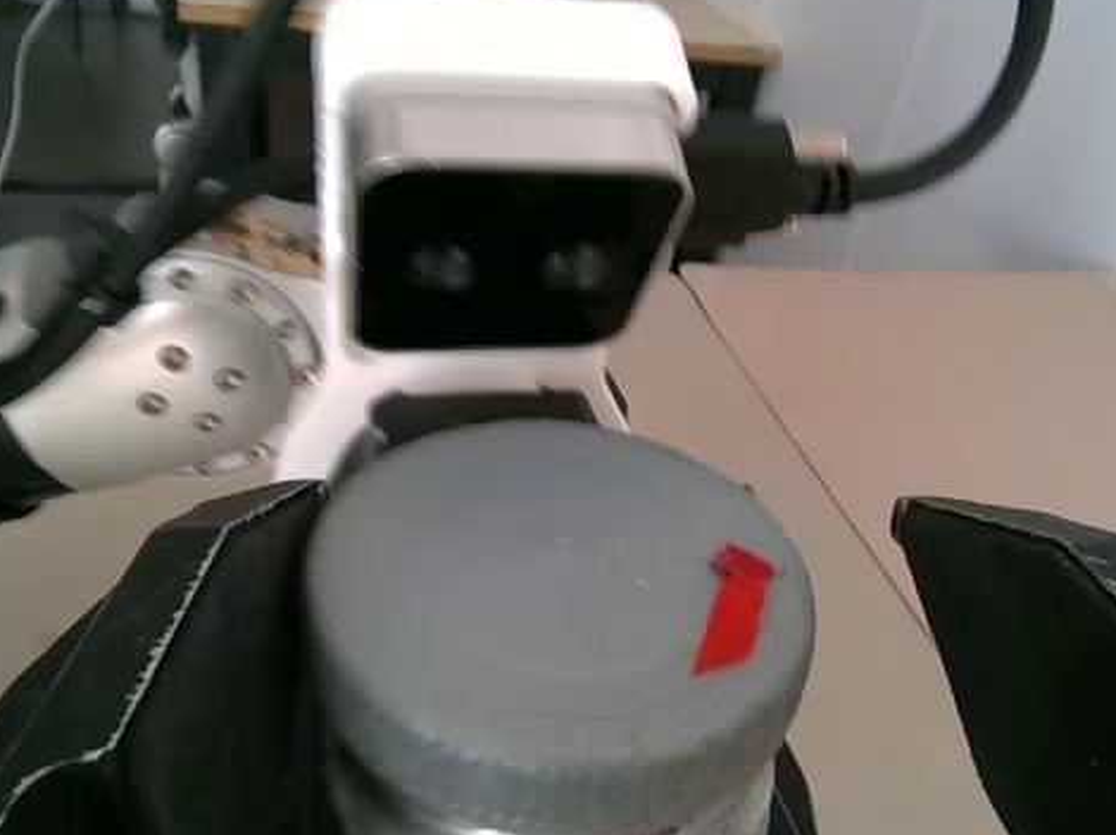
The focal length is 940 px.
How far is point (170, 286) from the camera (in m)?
0.194
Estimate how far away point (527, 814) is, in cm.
7.1
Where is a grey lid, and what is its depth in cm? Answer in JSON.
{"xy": [515, 584], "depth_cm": 8.3}
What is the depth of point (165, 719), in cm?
6.2
